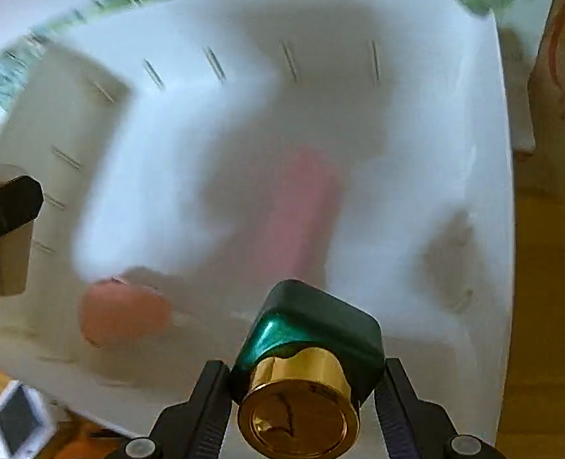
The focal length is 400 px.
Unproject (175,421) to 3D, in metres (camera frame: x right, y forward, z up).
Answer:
(-0.025, 0.083, -0.044)

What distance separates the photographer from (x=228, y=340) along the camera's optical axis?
22.1 cm

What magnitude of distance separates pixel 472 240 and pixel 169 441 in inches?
6.35

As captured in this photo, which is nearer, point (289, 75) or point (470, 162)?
point (470, 162)

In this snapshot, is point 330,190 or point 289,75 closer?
point 330,190

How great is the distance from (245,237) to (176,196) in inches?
2.52

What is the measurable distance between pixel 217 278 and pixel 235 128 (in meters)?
0.108

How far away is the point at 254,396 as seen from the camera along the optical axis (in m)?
0.090

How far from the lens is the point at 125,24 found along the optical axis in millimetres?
250

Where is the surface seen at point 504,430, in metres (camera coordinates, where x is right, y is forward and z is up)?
(0.115, 0.166, -0.102)

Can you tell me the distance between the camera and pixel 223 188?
261 mm

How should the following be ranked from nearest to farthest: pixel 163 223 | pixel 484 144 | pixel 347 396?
pixel 347 396 < pixel 484 144 < pixel 163 223

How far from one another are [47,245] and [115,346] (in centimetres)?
11.1

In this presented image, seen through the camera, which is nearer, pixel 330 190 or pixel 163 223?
pixel 330 190

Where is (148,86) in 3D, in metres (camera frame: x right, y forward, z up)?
(-0.115, 0.317, 0.124)

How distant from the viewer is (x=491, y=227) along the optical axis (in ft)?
0.452

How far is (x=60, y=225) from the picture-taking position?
0.955ft

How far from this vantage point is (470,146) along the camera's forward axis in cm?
20.5

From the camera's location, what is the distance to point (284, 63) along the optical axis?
267 mm

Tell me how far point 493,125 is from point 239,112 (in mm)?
181

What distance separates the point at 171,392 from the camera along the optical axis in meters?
0.218

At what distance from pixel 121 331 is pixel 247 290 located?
82 mm

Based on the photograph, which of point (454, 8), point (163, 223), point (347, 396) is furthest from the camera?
point (163, 223)
